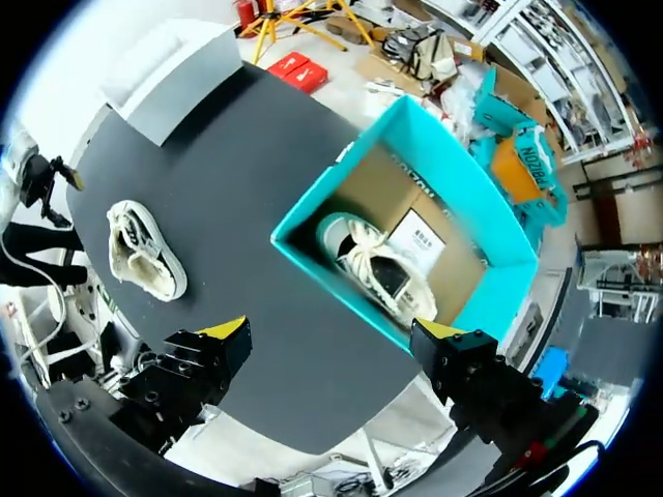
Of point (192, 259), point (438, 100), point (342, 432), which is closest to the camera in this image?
point (192, 259)

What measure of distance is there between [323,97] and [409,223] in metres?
1.199

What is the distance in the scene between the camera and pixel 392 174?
1.335 feet

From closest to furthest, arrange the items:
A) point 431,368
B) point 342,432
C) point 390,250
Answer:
point 431,368 < point 390,250 < point 342,432

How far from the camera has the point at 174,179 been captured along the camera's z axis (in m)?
0.355

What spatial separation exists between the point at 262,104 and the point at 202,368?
488 millimetres

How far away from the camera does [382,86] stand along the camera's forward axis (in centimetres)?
115.6

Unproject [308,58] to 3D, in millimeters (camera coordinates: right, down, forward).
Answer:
(-170, -1273, 1073)

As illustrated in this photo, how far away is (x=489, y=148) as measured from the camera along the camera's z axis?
1071mm

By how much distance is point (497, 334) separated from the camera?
29.4cm

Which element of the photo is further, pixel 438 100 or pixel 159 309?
pixel 438 100

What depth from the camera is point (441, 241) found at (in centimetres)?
42.1

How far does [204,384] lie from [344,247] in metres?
0.290

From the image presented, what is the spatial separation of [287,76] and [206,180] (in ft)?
3.885

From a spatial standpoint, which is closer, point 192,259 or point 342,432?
point 192,259

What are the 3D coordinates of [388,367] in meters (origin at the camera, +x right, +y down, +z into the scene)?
(0.118, 0.258, 0.403)

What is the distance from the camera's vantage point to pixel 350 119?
119.2 cm

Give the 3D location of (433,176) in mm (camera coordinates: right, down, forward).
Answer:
(186, -128, 362)

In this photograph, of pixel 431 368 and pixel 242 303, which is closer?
pixel 431 368

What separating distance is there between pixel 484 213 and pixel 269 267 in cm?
40.6

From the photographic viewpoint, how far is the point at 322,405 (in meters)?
0.385

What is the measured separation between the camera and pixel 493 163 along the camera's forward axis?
1.048 meters

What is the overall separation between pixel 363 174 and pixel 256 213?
21.2 centimetres
